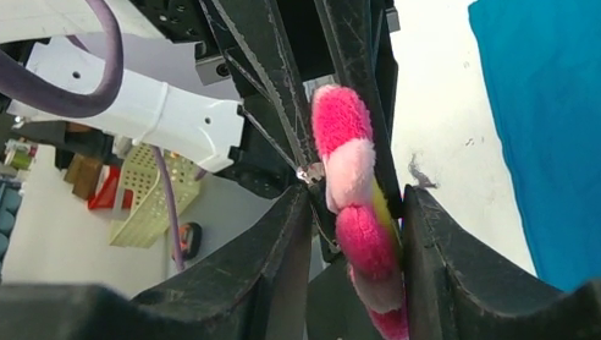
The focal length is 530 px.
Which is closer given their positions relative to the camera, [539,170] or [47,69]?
[539,170]

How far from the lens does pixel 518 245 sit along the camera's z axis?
39.8cm

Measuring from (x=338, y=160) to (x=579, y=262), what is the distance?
298 mm

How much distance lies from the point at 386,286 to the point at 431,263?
3.7cm

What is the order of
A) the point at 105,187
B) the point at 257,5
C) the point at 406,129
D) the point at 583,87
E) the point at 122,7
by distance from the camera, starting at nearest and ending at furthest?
the point at 257,5, the point at 122,7, the point at 583,87, the point at 406,129, the point at 105,187

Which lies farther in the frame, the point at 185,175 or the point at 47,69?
the point at 185,175

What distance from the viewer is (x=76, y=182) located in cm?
282.6

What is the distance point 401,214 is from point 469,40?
41.8 centimetres

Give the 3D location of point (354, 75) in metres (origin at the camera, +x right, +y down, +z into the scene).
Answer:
(0.015, -0.027, 0.147)

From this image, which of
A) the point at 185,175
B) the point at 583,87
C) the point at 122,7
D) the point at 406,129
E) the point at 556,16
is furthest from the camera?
the point at 185,175

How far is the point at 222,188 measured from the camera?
3.122 ft

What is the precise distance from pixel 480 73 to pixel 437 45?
8.3 cm

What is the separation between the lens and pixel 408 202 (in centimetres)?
12.4

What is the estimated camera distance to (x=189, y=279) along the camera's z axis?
3.29 inches

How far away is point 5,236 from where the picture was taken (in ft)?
8.631

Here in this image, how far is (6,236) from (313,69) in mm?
2829

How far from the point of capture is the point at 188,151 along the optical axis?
0.535 m

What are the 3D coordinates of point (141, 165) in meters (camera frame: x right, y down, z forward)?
(-0.343, -0.012, 1.213)

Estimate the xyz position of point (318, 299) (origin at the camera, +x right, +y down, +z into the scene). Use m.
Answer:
(0.022, 0.143, 0.605)

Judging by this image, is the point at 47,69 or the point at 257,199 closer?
the point at 47,69

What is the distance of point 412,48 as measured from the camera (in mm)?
586

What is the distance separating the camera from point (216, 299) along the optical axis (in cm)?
7.2

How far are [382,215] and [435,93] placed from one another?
0.435 meters
